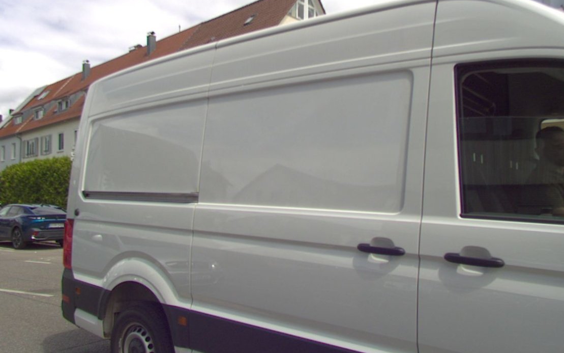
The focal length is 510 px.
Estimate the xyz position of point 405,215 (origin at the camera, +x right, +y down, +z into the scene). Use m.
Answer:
(0.59, 0.18, 2.45)

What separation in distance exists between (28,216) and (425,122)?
16.4 metres

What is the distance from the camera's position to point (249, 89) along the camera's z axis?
3.21m

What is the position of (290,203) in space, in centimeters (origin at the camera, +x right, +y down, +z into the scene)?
(5, 15, 288)

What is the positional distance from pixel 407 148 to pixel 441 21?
2.07 feet

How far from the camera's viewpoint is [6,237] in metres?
16.8

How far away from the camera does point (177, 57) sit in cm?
374

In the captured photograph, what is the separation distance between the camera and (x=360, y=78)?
8.95 ft

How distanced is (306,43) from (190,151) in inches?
42.5

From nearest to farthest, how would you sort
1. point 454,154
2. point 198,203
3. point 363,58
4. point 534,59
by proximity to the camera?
1. point 534,59
2. point 454,154
3. point 363,58
4. point 198,203

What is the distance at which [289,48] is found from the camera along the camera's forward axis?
3077 mm

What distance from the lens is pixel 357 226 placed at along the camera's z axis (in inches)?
101

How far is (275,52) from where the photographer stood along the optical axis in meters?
3.14

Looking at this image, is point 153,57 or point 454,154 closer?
point 454,154

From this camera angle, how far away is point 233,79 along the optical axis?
3.31 m

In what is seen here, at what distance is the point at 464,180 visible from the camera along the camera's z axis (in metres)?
2.26

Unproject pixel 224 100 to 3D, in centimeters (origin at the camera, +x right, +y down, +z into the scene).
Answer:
(-38, -49, 335)

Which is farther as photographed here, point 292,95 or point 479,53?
point 292,95

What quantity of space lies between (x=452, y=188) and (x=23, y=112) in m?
52.9

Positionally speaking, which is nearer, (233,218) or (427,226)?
(427,226)

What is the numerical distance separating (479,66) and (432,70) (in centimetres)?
23

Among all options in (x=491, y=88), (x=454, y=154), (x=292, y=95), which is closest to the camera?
(x=454, y=154)

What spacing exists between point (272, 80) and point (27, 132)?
47.0m
